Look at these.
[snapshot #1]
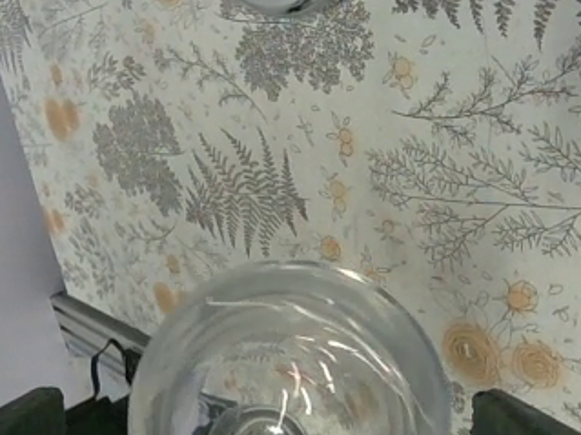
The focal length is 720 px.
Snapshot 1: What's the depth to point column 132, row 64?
That's 23.1 inches.
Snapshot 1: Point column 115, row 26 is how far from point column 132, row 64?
It's about 1.3 inches.
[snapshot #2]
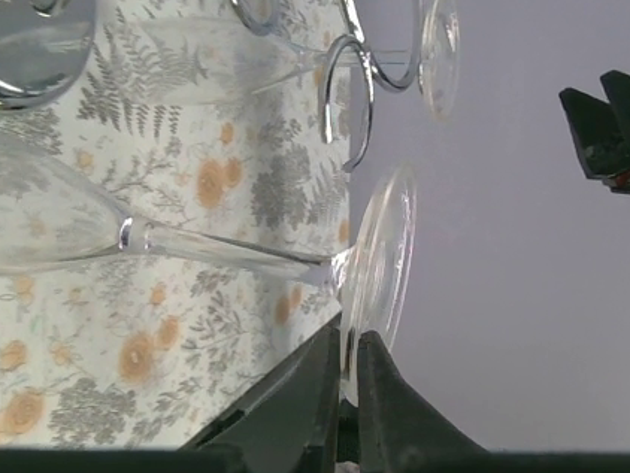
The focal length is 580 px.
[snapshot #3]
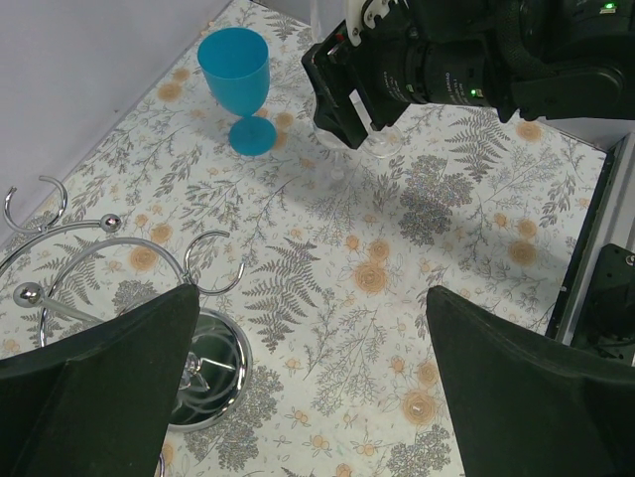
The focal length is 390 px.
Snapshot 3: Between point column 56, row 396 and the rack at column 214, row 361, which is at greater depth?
Farther: the rack at column 214, row 361
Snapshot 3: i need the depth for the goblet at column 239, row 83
That's 17.8 inches.
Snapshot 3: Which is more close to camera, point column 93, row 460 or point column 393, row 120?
Point column 93, row 460, it seems.
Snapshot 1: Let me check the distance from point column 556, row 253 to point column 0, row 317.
roughly 30.3 inches
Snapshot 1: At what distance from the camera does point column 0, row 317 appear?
Estimated at 36.0 inches.
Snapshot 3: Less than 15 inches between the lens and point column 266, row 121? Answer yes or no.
No
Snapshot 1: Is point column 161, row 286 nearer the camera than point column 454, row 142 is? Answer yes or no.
No
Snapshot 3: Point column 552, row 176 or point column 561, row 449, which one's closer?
Point column 561, row 449, I think.
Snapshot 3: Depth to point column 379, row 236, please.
That's 21.7 inches.
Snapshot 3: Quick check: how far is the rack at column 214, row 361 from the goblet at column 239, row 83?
Just about 13.1 inches.
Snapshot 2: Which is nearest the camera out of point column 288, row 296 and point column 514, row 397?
Point column 288, row 296 is closer to the camera.
